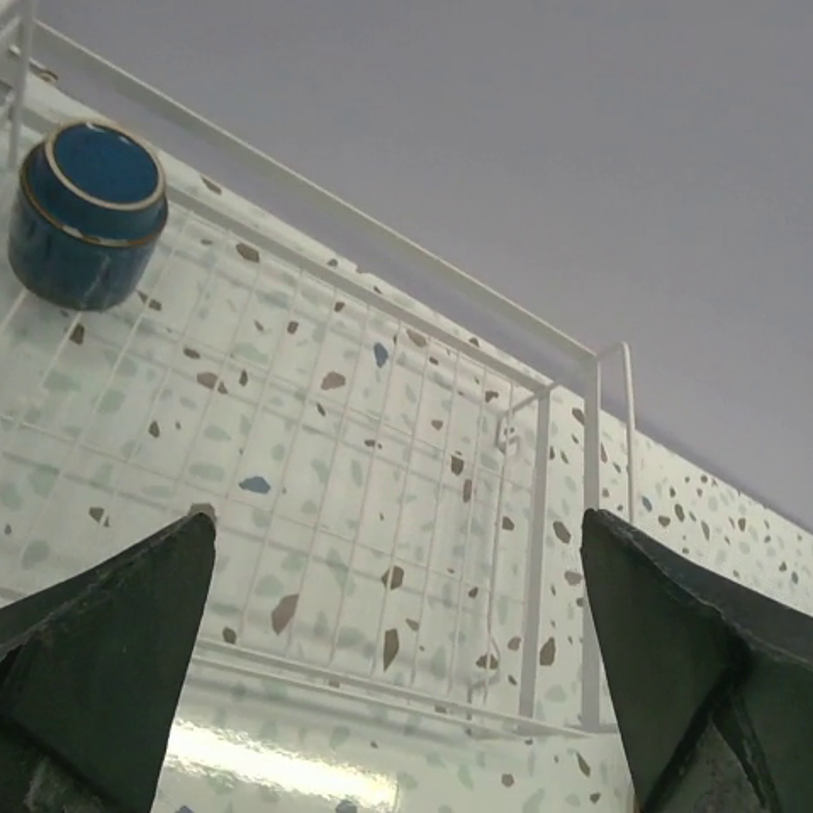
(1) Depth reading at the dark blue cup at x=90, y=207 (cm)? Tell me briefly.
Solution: 28.8 centimetres from the camera.
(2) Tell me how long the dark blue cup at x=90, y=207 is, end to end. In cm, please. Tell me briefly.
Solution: My estimate is 9.2 centimetres.
